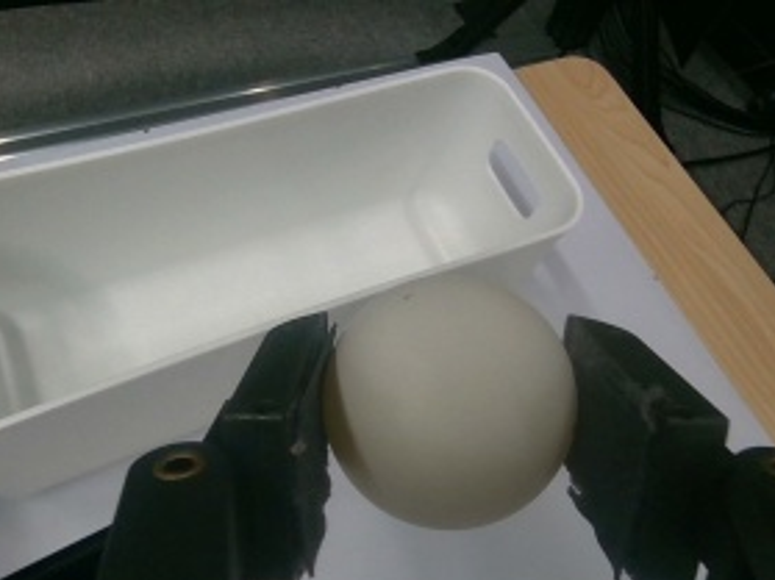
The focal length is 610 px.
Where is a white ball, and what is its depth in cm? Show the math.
Position in the image: (448, 381)
Opposite edges: (326, 402), (573, 402)
Size in pixels = 573 − 326 = 247 px
Physical size ≈ 3.6 cm
Distance from the camera = focal length × physical size / size in pixels = 610 × 3.6 / 247 = 8.9 cm
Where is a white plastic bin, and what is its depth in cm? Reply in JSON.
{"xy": [126, 256], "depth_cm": 28.9}
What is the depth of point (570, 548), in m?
0.289
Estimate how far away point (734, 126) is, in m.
1.358
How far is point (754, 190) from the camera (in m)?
1.288
